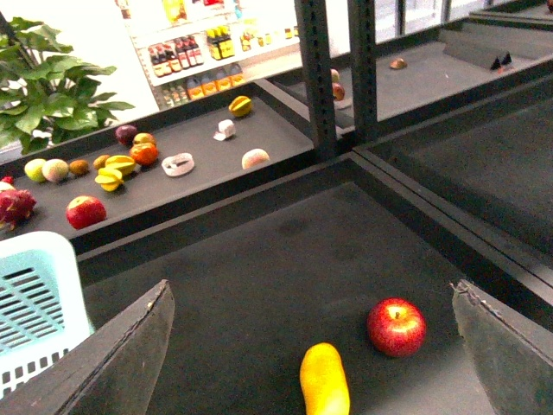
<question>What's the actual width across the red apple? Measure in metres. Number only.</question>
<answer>0.079</answer>
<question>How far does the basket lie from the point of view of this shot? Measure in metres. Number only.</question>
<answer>0.398</answer>
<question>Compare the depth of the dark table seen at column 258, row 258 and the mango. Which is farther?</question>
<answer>dark table</answer>
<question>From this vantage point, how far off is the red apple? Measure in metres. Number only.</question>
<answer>0.468</answer>
